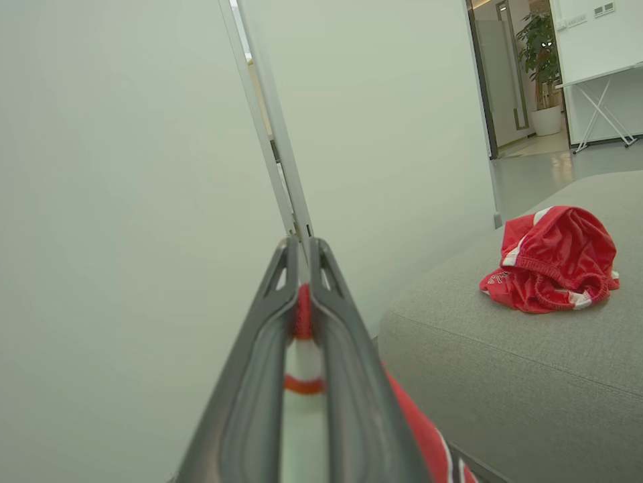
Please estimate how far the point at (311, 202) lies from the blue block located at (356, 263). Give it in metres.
not in frame
